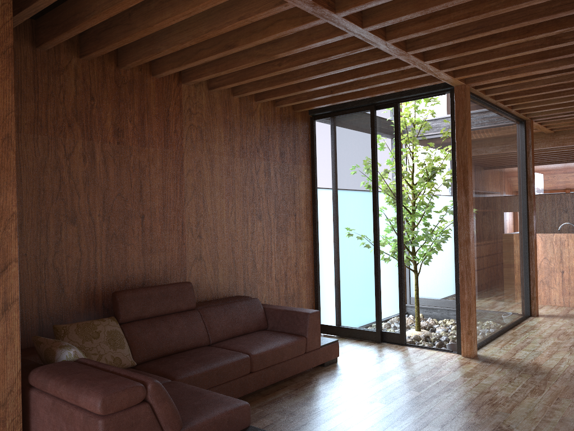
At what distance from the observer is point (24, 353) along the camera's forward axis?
2.83 metres

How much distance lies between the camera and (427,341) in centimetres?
533

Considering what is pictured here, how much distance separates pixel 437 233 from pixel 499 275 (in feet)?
3.08

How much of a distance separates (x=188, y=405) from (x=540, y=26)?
2.98 metres

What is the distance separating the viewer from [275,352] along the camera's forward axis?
3.52 m

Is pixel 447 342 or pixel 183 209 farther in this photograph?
pixel 447 342

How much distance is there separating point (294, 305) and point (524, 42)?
3.03 meters

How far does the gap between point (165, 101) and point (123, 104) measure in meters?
0.37

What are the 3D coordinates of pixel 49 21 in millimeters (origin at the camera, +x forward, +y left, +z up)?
(2947, 1456, 1166)

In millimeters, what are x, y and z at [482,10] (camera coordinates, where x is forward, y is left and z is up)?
(2732, -1029, 1142)

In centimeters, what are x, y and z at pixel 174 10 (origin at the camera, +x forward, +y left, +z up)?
(265, 65, 111)

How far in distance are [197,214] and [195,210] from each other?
30 mm

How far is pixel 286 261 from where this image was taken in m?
4.87

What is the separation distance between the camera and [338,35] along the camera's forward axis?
2998 millimetres

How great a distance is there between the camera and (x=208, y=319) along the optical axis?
144 inches

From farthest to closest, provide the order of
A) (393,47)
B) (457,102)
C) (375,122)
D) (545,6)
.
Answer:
(375,122), (457,102), (393,47), (545,6)

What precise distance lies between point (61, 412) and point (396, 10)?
101 inches

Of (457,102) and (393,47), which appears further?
(457,102)

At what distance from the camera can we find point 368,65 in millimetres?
3827

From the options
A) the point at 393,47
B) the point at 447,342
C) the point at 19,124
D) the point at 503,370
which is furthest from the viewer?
the point at 447,342

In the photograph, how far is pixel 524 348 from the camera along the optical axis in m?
4.43

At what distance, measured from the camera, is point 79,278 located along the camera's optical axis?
324 centimetres

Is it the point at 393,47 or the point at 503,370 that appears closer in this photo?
the point at 393,47
